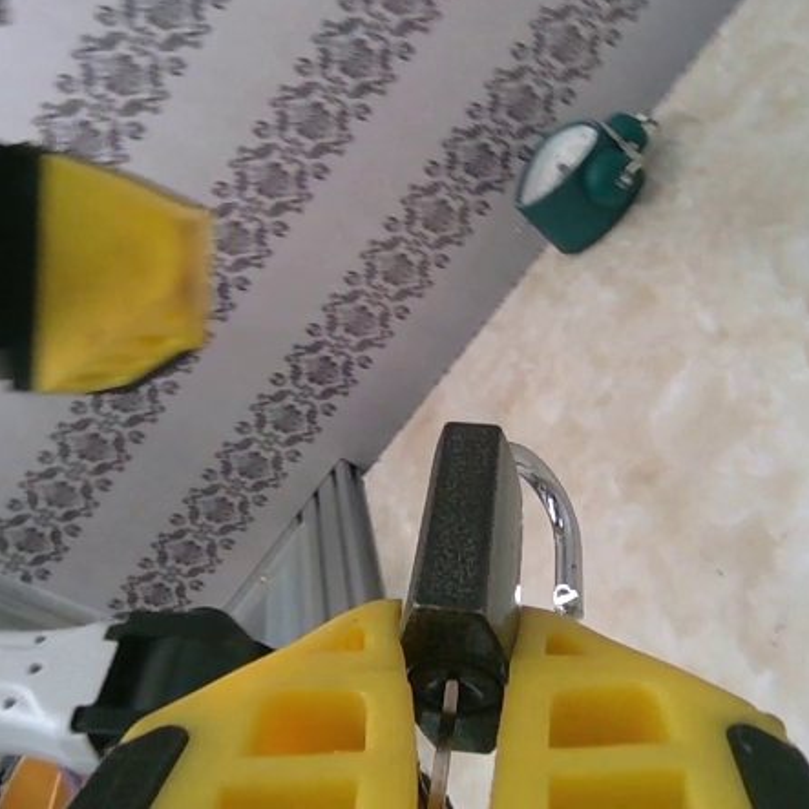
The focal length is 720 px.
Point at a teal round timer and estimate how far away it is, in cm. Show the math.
Pixel: (579, 179)
Edge pixels: (536, 225), (646, 115)
Apparent span = √((646 - 536)² + (225 - 115)²) = 156 px
True span ≈ 10.7 cm
Distance from the camera = focal length × true span / apparent span = 720 × 10.7 / 156 = 49.4 cm
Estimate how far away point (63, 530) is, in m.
0.688
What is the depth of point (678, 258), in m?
0.437
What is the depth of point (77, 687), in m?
0.358
